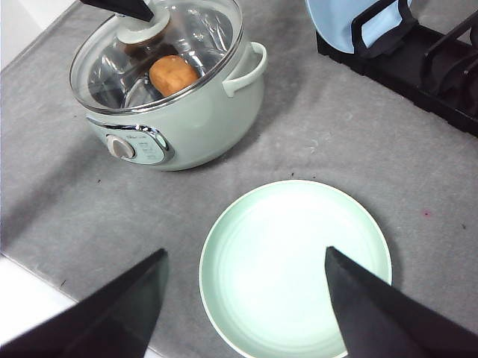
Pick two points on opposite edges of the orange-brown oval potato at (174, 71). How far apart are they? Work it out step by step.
Physical size ≈ 5.9 cm
Edge pixels: (153, 85), (187, 64)
Size in the image = √((187 - 153)² + (85 - 64)²) = 40 px
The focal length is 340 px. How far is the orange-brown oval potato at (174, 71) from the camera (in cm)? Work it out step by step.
Depth = focal length × physical size / size in the image = 340 × 5.9 / 40 = 50.2 cm
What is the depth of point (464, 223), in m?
0.359
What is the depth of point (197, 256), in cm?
41.6
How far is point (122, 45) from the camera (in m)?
0.502
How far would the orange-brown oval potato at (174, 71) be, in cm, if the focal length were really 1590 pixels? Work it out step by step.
Depth = focal length × physical size / size in the image = 1590 × 5.9 / 40 = 234.5 cm
